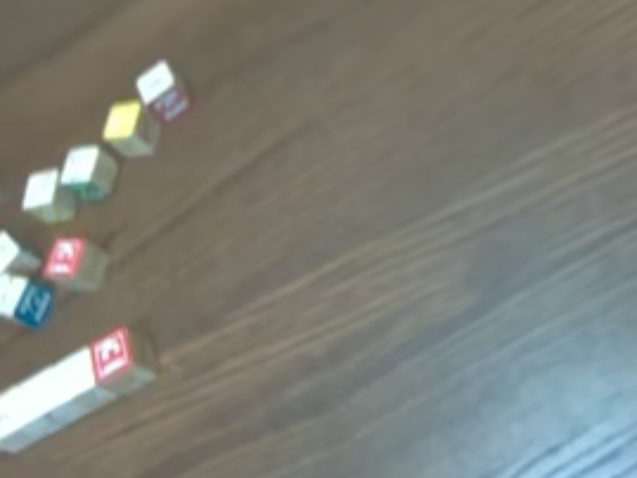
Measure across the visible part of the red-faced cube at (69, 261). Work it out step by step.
Real size ≈ 4.1 cm
Edges: (50, 255), (104, 273)
Size in the image = √((104 − 50)² + (273 − 255)²) = 57 px
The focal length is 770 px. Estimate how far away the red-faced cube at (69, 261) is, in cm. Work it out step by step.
Distance from the camera = focal length × real size ÷ size in the image = 770 × 4.1 ÷ 57 = 55.4 cm
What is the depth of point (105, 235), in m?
0.604
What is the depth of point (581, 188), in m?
0.461
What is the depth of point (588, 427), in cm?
39.6
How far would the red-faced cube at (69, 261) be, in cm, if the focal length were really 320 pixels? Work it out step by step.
Distance from the camera = focal length × real size ÷ size in the image = 320 × 4.1 ÷ 57 = 23.0 cm
